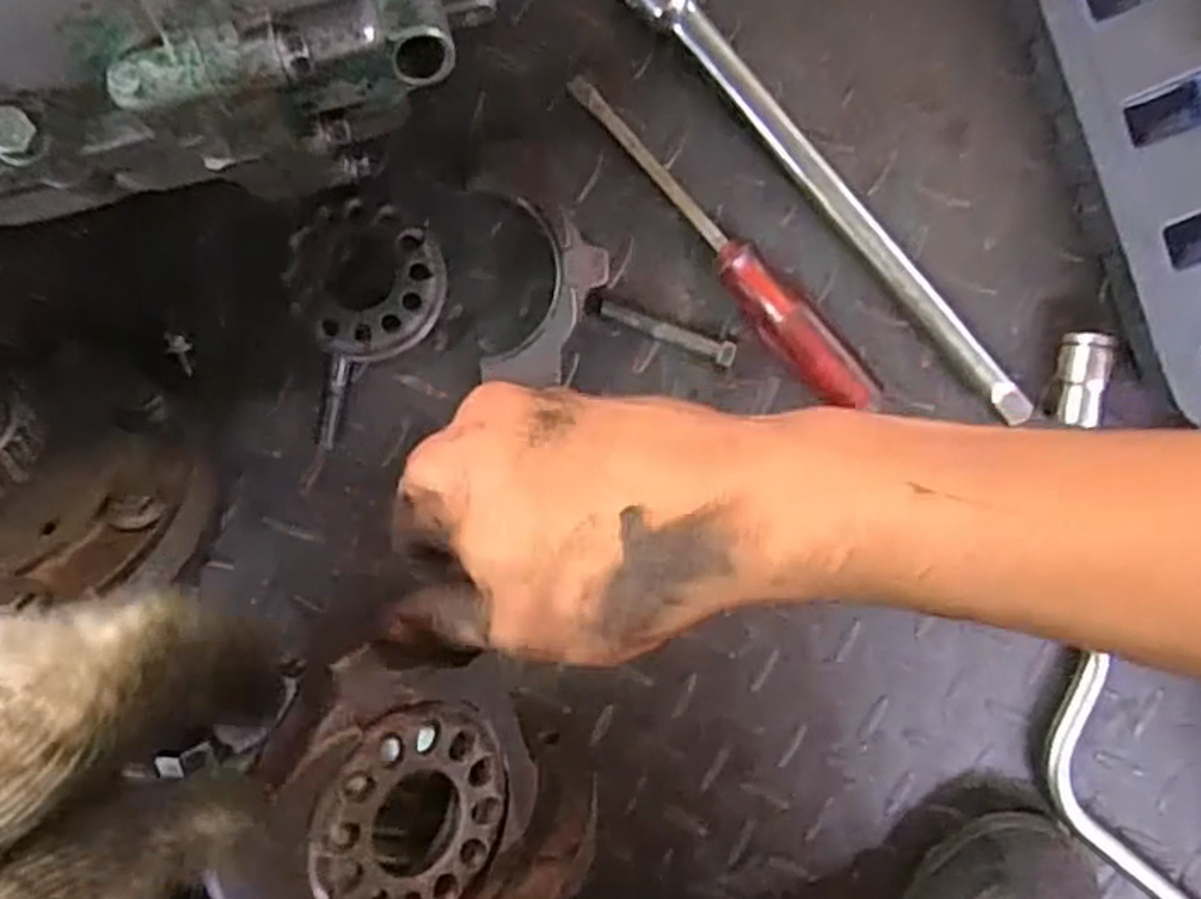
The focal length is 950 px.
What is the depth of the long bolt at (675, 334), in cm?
40.5
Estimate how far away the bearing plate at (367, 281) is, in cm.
40.3
